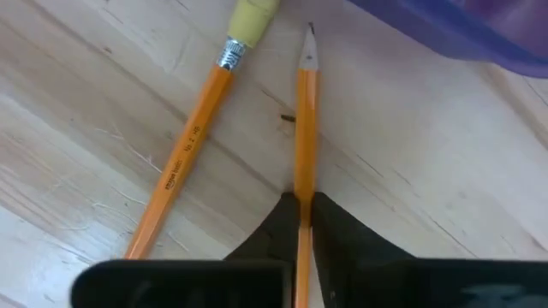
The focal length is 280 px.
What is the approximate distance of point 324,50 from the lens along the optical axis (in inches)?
2.91

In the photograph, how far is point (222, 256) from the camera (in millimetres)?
96

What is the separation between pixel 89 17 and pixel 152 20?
15 millimetres

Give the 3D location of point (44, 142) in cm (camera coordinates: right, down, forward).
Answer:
(-6.6, -0.4, 7.8)

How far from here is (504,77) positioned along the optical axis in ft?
0.260

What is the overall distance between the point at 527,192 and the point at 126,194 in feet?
0.435

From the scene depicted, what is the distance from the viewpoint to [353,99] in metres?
0.079

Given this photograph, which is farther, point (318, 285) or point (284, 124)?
point (318, 285)

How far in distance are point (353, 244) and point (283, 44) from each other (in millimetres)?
53

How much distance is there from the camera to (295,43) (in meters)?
0.073

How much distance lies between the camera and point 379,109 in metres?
0.081

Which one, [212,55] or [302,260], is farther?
[302,260]

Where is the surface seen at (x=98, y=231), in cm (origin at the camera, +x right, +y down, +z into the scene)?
(-5.8, 2.5, 8.9)

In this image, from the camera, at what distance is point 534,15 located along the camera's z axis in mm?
74

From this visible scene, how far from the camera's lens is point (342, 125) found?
82mm

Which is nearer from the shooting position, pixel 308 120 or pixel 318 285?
pixel 308 120

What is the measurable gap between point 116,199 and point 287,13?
0.074 m

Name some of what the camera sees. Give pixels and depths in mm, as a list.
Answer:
- sharpened point (310, 34): 72 mm
- pencil (305, 128): 78 mm
